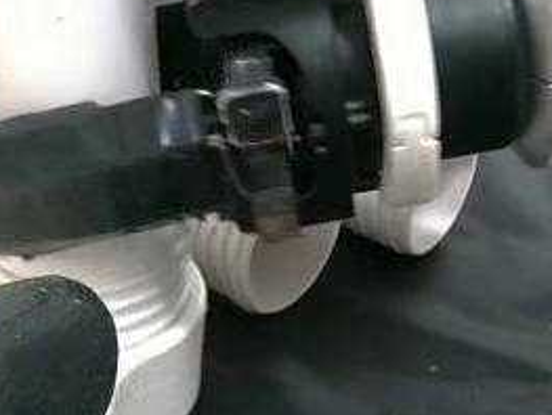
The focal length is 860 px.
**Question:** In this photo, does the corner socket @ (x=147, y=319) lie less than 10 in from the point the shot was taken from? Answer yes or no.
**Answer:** Yes

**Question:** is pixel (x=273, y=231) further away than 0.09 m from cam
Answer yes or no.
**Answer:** Yes

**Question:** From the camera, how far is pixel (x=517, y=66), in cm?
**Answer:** 18.0 cm

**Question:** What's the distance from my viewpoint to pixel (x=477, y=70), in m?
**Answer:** 0.179 m

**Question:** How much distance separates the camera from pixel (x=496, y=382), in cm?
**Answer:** 22.4 cm

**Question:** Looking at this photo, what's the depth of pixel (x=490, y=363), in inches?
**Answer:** 9.1 in

